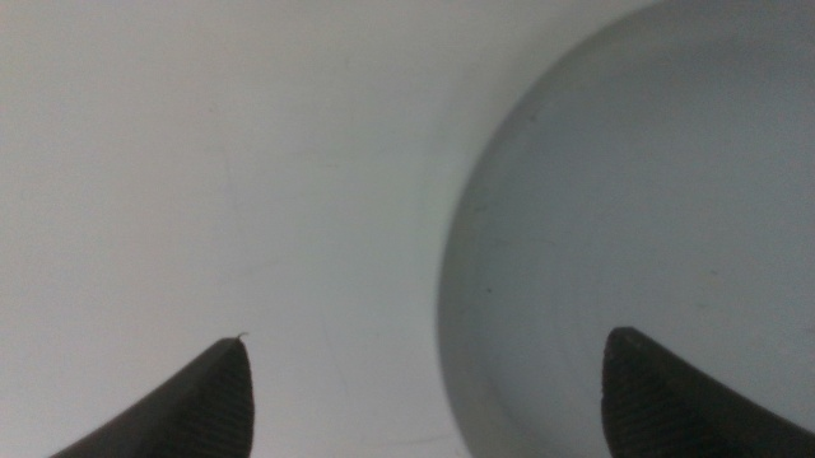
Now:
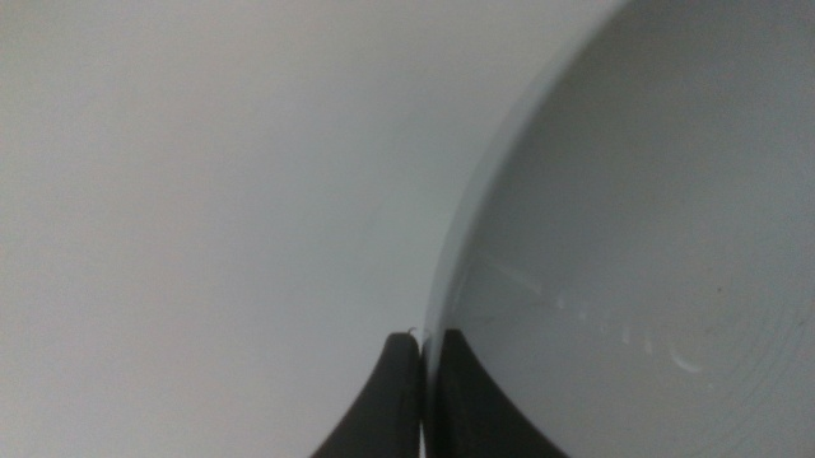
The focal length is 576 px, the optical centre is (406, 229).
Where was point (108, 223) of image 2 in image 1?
out of view
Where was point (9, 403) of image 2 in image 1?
out of view
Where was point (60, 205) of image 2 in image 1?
out of view
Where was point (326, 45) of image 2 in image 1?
out of view
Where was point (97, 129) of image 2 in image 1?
out of view
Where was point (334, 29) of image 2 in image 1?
out of view
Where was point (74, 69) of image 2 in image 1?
out of view
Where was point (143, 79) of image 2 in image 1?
out of view
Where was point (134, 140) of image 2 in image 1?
out of view
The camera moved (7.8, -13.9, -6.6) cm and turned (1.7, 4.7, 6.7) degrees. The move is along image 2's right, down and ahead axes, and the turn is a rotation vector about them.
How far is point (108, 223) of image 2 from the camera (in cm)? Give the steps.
In image 1: out of view, so can't triangulate
Depth by eye ≈ 22.7 cm
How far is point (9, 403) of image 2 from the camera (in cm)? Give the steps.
In image 1: out of view, so can't triangulate
Depth by eye ≈ 22.5 cm
